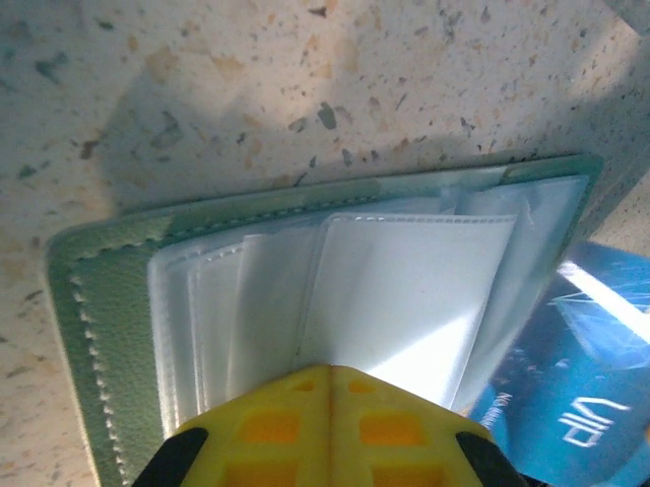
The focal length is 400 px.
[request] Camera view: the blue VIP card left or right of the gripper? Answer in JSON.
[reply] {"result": "right"}
